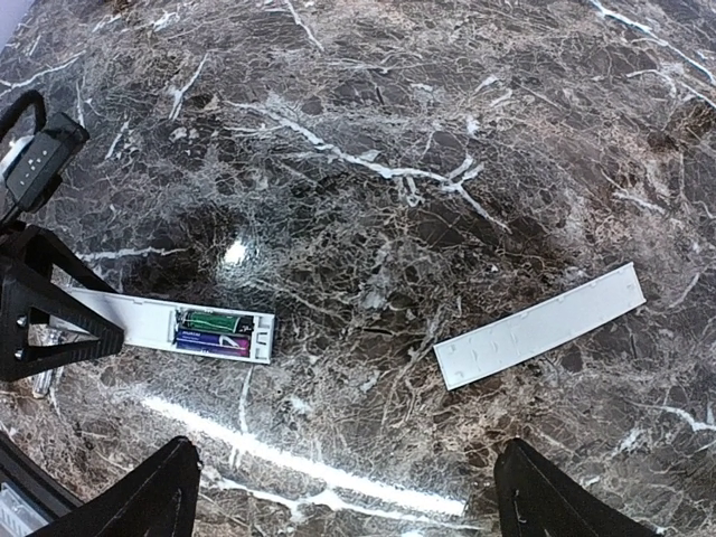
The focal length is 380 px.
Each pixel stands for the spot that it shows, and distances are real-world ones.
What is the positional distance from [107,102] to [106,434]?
30.0 cm

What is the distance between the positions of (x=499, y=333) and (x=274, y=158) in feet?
0.62

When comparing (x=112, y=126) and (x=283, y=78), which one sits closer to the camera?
(x=283, y=78)

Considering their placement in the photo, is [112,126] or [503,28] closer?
[503,28]

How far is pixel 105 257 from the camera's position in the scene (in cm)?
26.7

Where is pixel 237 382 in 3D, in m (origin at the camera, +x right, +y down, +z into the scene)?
(-0.071, 0.073, 0.237)

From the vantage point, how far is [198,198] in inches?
10.32

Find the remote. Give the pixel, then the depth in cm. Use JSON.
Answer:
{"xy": [168, 327], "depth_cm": 20.5}

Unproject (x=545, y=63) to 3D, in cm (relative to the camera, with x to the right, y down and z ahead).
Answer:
(15.5, -16.2, 24.3)

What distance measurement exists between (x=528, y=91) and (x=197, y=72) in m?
0.27

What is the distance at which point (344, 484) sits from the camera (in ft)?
0.71

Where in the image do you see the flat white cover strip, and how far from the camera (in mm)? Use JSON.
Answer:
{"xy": [543, 327], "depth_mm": 213}

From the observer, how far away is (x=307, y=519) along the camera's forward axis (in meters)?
0.21

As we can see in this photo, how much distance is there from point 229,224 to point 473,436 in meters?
0.21

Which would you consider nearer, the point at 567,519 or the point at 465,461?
the point at 567,519

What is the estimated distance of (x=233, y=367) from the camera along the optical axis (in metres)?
0.24

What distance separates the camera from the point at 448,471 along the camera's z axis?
0.687 ft

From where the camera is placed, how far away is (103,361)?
0.25m

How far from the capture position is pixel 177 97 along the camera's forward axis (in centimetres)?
28.3
